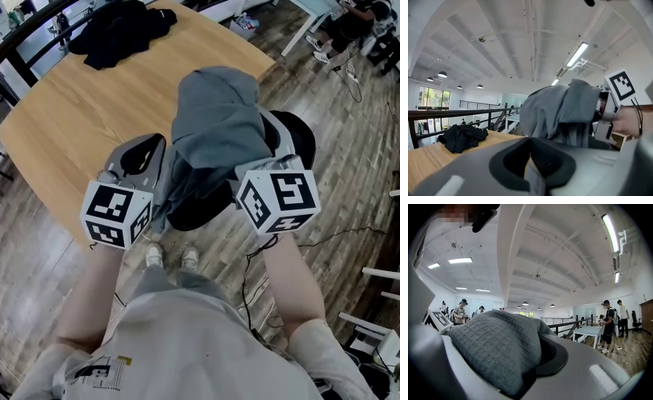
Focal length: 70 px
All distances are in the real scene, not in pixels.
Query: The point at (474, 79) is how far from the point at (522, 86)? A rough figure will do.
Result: 503 cm.
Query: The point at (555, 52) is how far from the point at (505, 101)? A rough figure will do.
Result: 506 cm.
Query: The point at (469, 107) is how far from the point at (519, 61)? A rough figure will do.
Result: 669 cm.
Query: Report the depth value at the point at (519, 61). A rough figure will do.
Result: 376 cm.
